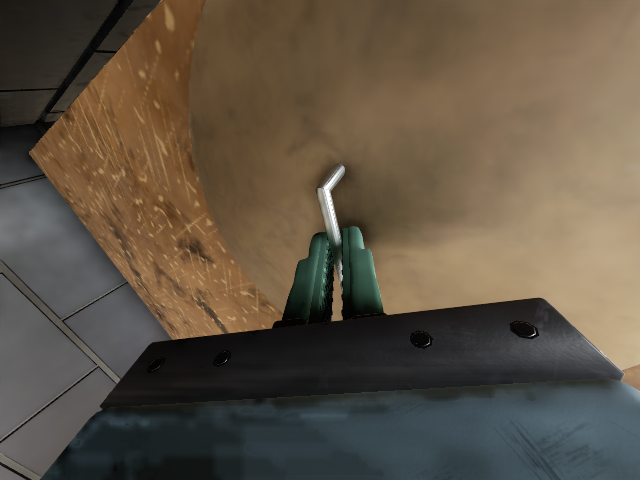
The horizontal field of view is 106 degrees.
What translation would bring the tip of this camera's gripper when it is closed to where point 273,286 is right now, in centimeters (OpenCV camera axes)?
(-6.0, 4.6, 9.6)

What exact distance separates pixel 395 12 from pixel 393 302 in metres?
0.16

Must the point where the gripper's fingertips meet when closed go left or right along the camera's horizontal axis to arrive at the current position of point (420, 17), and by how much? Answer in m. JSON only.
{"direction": "right", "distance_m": 0.027}

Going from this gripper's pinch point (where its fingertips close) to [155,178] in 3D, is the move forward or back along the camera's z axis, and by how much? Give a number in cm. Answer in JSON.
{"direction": "forward", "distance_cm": 15.9}

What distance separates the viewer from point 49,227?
546 mm

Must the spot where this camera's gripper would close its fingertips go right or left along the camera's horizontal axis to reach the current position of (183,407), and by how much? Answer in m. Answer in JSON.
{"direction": "left", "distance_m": 0.042}

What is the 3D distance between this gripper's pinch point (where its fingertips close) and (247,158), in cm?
8.9

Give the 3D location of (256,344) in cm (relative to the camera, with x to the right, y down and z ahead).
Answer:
(-1.7, 2.8, 6.5)

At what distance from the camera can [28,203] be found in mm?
520

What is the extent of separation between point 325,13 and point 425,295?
15.9 cm

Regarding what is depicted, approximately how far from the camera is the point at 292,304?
3.74 inches

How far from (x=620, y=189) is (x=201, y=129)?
0.780 feet

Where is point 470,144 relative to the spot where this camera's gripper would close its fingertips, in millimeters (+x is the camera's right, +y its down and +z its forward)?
(53, -43, -49)

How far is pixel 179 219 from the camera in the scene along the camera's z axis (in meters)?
0.34

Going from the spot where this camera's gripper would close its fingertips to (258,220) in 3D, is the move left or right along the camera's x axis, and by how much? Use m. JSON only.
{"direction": "left", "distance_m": 0.062}

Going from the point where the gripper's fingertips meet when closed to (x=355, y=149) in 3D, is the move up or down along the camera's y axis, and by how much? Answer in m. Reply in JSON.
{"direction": "up", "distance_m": 0.050}

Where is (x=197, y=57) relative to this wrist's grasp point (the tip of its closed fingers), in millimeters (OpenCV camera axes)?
(-93, -123, 7)

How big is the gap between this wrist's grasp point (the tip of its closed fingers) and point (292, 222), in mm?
45

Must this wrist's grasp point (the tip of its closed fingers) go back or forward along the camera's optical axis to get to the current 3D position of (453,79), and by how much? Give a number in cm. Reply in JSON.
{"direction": "back", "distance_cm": 5.7}

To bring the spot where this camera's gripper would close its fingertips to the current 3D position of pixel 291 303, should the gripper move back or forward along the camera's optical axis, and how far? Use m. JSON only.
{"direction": "back", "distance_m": 0.057}
